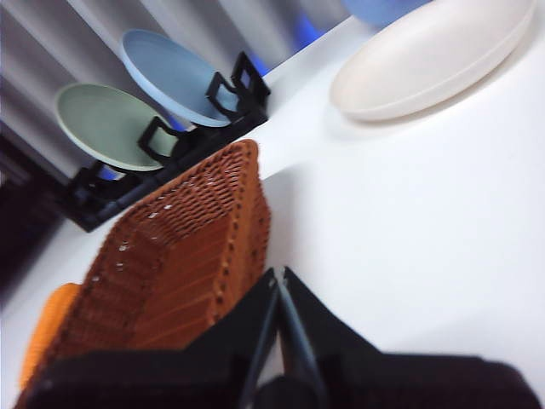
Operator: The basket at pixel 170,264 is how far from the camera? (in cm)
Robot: It's about 40.3 cm away.
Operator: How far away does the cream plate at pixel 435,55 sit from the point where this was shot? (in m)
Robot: Its depth is about 0.395 m.
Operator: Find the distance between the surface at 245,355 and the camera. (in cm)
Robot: Somewhere near 7.3 cm.
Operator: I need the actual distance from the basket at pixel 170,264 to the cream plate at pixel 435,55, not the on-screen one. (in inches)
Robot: roughly 13.7 in
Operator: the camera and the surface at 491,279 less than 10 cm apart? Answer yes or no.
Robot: No.
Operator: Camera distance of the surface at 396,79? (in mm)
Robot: About 410 mm from the camera.
